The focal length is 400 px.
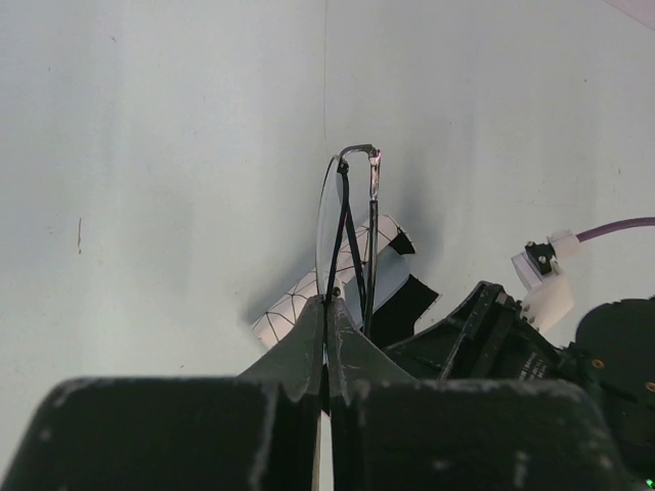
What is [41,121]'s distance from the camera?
26.9cm

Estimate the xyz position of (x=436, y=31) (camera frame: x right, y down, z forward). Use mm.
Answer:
(113, -233, 424)

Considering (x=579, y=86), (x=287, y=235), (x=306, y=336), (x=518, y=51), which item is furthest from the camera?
(x=579, y=86)

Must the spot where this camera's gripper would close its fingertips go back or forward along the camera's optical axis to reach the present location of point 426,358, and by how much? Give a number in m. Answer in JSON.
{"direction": "forward", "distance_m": 0.160}

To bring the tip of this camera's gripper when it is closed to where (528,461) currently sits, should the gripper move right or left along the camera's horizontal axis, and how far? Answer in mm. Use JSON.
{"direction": "right", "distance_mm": 17}

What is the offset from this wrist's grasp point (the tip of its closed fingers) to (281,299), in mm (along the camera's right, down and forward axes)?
(-41, 27, 202)

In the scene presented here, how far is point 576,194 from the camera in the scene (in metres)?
0.546

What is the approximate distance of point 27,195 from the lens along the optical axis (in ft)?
0.874

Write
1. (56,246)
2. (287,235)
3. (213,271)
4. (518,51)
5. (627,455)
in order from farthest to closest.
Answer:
(518,51) > (287,235) > (213,271) > (56,246) > (627,455)

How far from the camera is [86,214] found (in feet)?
0.927

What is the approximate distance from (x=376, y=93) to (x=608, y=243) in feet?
1.439

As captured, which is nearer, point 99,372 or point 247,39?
point 99,372

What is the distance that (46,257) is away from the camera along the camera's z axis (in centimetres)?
27.2

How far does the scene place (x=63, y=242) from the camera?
0.907 feet

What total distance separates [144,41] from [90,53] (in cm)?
3.9

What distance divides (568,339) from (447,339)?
341 mm

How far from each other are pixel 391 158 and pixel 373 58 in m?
0.097

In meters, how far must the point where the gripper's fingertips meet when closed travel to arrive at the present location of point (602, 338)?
0.159

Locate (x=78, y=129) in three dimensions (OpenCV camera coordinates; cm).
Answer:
(-17.8, -8.4, 27.8)

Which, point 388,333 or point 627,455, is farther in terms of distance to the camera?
point 388,333

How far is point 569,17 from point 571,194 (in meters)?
0.234

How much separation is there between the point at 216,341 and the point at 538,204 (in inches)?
16.74

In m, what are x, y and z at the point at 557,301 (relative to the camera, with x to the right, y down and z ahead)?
(0.182, 0.042, 0.319)

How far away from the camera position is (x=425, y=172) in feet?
1.385

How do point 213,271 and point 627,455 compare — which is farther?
point 213,271

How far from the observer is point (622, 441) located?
0.220 metres

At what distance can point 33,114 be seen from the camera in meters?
0.266
